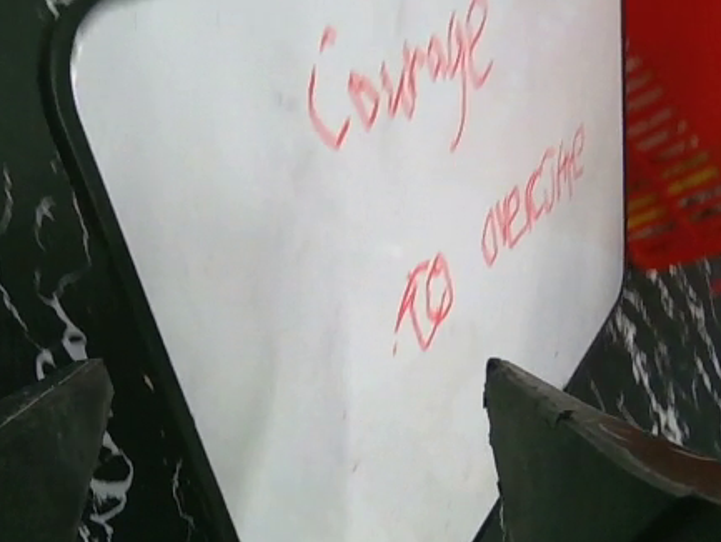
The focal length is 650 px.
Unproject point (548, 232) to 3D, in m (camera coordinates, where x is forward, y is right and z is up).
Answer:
(0.380, 0.106, 0.022)

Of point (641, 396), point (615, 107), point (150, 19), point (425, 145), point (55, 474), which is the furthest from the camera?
point (641, 396)

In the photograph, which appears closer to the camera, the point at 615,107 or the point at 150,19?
the point at 150,19

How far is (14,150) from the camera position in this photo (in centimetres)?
30.3

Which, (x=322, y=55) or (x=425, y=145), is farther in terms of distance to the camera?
(x=425, y=145)

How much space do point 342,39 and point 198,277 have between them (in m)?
0.09

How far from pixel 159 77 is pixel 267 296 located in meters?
0.07

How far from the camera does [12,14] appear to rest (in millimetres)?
331

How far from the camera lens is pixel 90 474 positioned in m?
0.14

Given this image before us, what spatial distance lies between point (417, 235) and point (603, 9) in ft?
0.81

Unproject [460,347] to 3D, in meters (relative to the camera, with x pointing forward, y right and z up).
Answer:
(0.304, 0.045, -0.035)

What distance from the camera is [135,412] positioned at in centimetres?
29.1

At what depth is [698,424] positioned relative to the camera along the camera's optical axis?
0.59m

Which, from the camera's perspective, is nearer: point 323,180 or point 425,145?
point 323,180

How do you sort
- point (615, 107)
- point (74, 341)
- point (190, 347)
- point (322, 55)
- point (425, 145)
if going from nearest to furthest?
point (190, 347)
point (322, 55)
point (425, 145)
point (74, 341)
point (615, 107)

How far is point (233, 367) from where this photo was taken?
0.603 feet

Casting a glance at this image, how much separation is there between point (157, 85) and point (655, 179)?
1.675ft

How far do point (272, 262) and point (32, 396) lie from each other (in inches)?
3.68

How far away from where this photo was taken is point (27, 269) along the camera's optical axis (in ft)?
0.94

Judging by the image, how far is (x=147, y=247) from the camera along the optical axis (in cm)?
15.5

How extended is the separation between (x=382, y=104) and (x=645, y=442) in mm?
160

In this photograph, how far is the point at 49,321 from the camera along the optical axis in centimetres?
28.3

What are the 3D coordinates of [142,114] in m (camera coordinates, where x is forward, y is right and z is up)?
(0.150, -0.052, 0.037)
